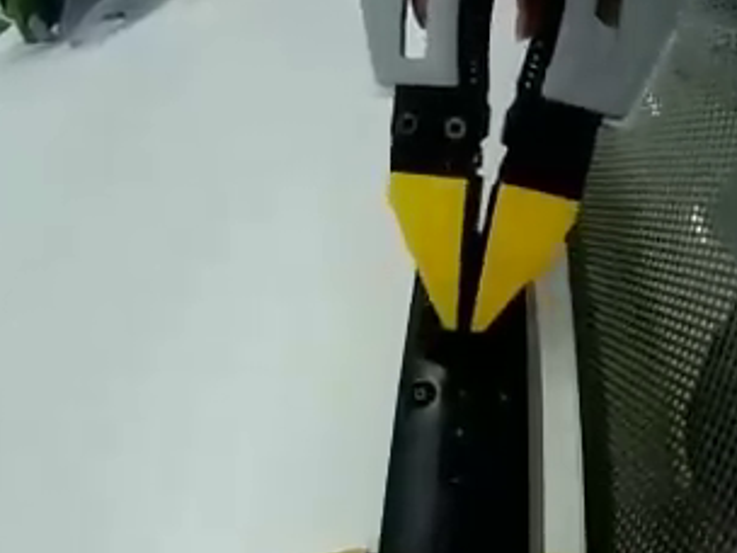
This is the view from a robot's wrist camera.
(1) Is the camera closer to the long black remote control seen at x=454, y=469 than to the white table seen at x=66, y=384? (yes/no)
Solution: Yes
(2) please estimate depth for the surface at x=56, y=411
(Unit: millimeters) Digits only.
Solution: 170
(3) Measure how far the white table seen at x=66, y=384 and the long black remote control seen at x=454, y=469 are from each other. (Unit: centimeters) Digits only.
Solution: 15.4
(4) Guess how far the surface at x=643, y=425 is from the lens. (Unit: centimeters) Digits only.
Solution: 14.3
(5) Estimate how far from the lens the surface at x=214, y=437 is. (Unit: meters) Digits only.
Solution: 0.158
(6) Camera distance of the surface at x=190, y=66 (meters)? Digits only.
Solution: 0.356
